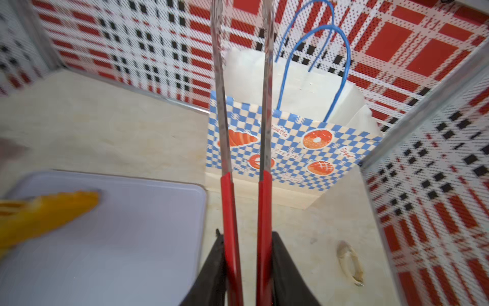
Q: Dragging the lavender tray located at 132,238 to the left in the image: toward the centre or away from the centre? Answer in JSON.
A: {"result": "away from the centre"}
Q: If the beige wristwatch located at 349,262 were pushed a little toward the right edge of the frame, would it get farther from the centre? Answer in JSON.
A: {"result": "yes"}
